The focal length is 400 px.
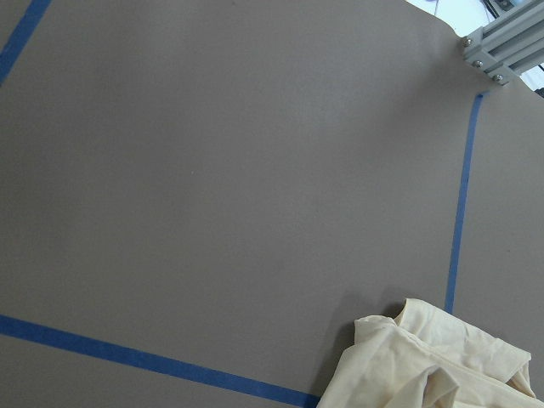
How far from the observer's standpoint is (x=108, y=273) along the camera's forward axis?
25.2cm

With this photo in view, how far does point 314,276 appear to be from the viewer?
311 mm

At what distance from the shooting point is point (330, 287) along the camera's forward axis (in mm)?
316

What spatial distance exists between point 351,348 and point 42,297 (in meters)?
0.214

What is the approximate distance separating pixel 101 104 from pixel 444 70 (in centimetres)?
34.5

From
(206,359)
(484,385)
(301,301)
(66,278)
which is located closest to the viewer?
(66,278)

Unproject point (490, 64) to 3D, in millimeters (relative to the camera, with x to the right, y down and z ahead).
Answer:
(235, -154, 426)

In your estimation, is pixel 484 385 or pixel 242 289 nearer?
pixel 242 289

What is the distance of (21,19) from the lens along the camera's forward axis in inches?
10.18

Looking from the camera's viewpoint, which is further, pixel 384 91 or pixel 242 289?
pixel 384 91

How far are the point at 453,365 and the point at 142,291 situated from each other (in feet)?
0.870

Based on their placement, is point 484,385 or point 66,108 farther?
point 484,385

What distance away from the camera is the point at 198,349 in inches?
10.44

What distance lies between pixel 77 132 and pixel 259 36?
0.167 metres

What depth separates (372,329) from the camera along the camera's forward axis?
30.5cm

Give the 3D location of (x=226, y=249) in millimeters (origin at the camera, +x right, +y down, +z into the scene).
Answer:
(-33, 31, 286)

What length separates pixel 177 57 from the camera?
0.299 m

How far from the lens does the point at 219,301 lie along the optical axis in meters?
0.277

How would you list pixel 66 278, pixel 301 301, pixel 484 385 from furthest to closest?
pixel 484 385
pixel 301 301
pixel 66 278

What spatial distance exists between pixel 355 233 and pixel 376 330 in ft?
0.261

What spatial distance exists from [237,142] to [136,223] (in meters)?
0.098

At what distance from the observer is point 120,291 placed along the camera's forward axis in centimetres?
25.3

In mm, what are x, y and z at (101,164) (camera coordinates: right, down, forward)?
(-113, -28, 262)
